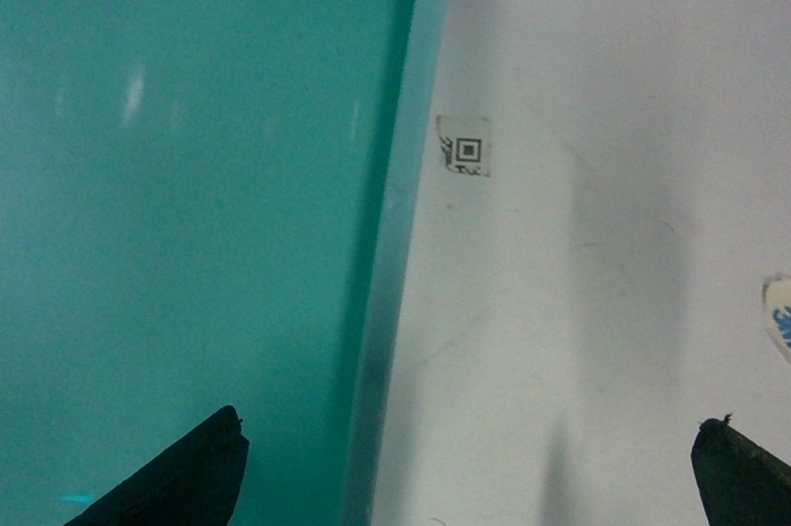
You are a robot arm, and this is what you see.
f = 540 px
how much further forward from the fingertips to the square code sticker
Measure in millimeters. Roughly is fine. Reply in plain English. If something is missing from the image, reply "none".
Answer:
Counting only the direction the gripper points, the square code sticker is ahead of the jaw tips by 108 mm.
